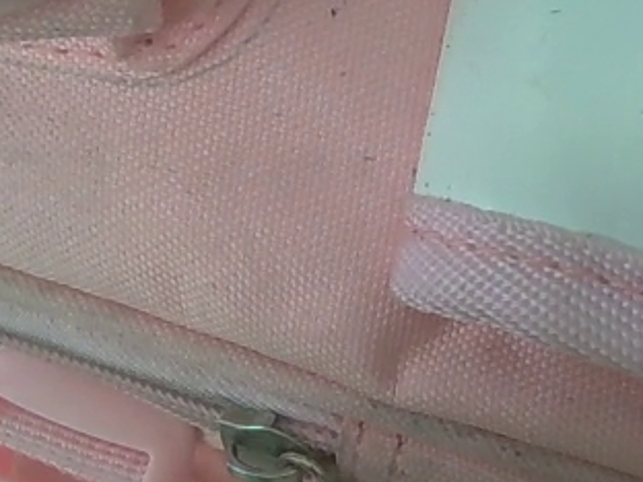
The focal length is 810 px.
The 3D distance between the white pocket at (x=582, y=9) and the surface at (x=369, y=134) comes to 3 centimetres.
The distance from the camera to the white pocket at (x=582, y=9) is 8 centimetres.
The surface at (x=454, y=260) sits 8 centimetres from the camera.
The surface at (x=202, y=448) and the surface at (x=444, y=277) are 5 centimetres apart.
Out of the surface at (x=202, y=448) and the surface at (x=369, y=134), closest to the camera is the surface at (x=369, y=134).
